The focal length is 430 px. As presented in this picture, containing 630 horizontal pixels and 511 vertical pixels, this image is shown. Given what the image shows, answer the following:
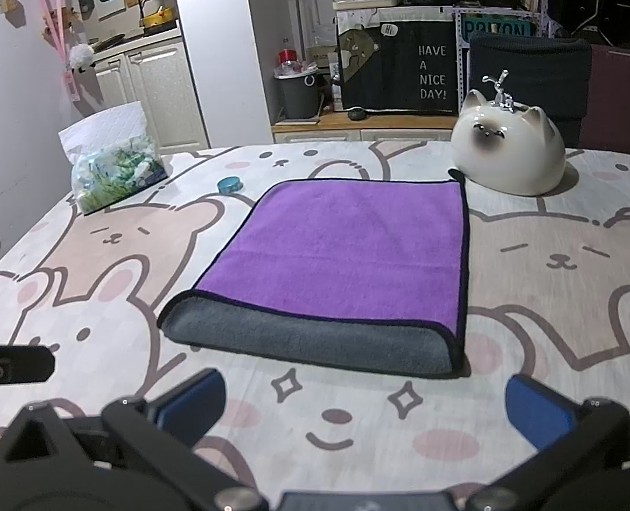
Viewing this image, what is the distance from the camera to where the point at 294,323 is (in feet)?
1.30

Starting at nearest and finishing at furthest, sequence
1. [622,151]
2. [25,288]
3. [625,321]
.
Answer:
[625,321], [25,288], [622,151]

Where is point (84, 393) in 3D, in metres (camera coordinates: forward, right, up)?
(0.381, -0.239, -0.134)

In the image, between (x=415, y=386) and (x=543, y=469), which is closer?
(x=543, y=469)

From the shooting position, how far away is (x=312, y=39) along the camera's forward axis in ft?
7.84

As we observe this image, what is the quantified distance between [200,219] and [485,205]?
392mm

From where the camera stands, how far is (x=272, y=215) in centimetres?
57.3

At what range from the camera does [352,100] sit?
87.45 inches

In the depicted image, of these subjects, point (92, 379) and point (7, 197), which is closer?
point (92, 379)

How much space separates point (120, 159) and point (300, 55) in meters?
1.95

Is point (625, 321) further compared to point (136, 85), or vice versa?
point (136, 85)

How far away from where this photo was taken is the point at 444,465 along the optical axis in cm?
27.2

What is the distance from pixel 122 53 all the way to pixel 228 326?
8.341 ft

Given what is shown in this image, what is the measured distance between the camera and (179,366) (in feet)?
1.29

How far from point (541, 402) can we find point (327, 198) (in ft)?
1.64

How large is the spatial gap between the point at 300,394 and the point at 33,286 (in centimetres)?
46.9

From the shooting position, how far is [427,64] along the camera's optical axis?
196.5 centimetres

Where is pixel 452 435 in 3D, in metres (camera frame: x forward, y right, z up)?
(0.291, 0.100, -0.134)

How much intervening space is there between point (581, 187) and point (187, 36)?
7.294 ft

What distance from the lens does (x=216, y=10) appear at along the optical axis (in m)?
1.98

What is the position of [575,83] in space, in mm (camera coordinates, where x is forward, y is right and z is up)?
(1043, 751, 526)

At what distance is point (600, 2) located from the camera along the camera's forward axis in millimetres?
1366

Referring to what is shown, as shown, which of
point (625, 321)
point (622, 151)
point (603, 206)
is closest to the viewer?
point (625, 321)
